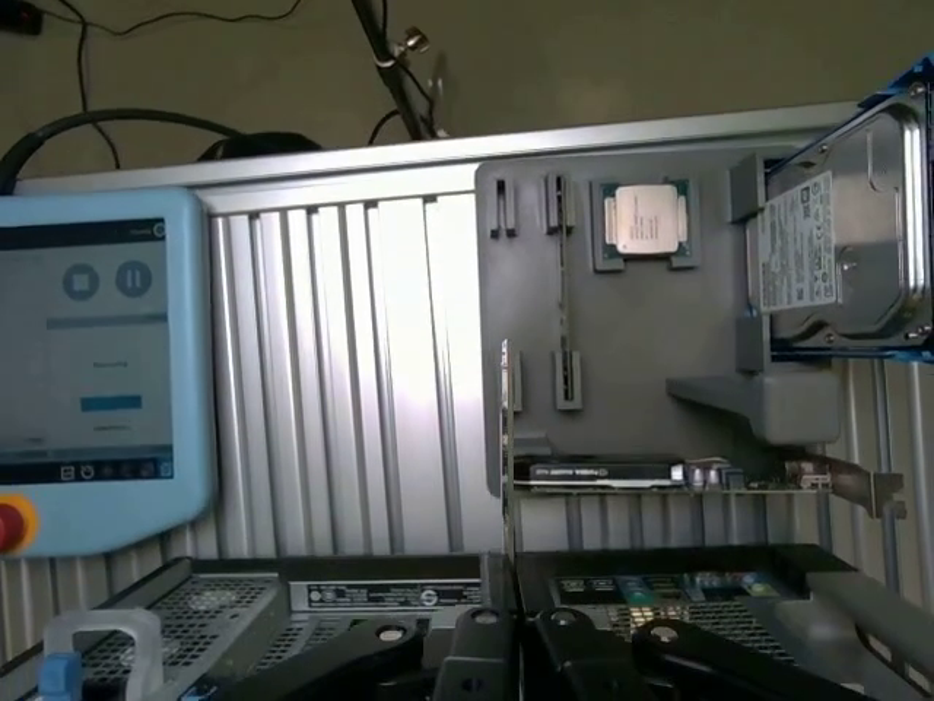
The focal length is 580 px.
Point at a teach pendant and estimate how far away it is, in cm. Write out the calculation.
Position in the image: (88, 349)
Endpoints: (108, 194), (108, 549)
Apparent size = 549 - 194 = 355 px
Physical size ≈ 22.1 cm
Distance from the camera = focal length × physical size / apparent size = 580 × 22.1 / 355 = 36.1 cm
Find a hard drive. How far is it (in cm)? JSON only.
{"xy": [839, 218], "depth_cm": 25.8}
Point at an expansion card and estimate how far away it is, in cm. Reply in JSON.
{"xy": [613, 472], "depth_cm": 29.4}
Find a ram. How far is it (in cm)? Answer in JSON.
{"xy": [565, 276], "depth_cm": 35.9}
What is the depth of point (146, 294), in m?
0.359
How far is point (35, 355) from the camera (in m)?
0.362
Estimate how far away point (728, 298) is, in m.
0.362
